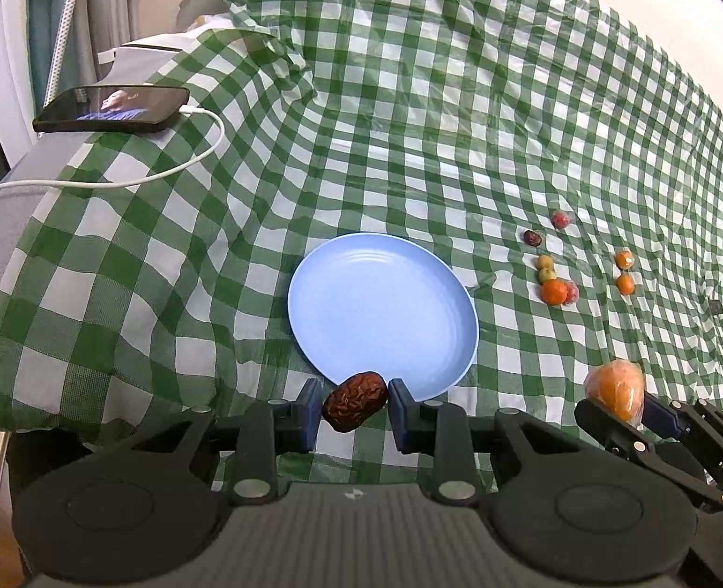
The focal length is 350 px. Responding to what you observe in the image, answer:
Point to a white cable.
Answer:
(134,182)

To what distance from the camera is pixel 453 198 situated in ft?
1.696

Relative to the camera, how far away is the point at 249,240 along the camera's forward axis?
14.22 inches

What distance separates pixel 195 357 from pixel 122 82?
0.332 meters

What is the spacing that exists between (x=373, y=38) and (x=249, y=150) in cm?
33.7

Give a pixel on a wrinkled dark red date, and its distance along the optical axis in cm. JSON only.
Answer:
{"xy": [354, 401], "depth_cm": 13.9}

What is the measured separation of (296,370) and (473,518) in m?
0.264

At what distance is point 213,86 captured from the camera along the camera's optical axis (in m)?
0.326

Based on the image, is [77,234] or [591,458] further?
[77,234]

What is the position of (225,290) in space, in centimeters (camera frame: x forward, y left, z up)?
(31.4, 12.9, 0.3)

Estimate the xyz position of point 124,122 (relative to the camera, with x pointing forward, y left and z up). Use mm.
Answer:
(220, 201, 149)

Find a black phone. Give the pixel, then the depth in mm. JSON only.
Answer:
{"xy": [111, 109], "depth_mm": 224}

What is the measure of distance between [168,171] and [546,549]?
28.0cm

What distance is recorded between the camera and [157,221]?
23.5cm

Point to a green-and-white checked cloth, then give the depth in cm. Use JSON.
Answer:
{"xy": [414, 130], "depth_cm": 58.0}

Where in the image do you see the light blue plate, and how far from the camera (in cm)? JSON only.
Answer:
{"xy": [381, 313], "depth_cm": 36.6}

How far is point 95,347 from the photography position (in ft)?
0.510

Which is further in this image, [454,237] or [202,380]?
[454,237]

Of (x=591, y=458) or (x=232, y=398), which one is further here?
(x=232, y=398)

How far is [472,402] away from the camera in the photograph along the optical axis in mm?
333

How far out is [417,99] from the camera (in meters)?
0.556

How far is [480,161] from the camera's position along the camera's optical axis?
588 millimetres
